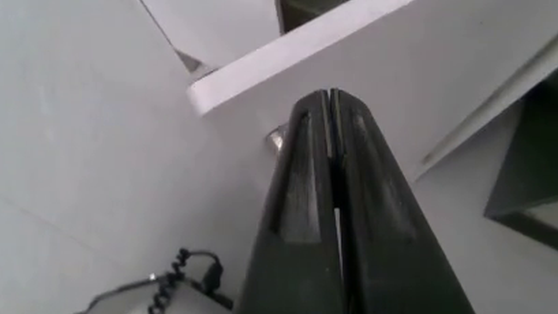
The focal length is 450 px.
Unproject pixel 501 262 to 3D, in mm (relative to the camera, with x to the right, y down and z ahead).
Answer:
(478, 227, 954)

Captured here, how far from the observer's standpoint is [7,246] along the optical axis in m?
1.105

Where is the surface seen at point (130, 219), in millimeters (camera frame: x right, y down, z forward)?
(-346, 143, 1069)

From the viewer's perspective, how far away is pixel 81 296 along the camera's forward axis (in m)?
1.058

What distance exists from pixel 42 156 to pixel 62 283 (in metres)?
0.308

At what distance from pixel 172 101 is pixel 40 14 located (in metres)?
0.454

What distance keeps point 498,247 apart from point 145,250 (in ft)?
2.583

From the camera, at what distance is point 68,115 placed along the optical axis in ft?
3.680

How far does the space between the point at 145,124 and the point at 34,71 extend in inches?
13.19

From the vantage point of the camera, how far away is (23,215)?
110.8 cm

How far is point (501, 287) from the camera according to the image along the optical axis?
954 millimetres

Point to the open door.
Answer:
[437,2]

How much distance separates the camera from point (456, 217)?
3.179ft

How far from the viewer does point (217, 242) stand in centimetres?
103.7

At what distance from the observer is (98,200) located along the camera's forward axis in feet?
3.559
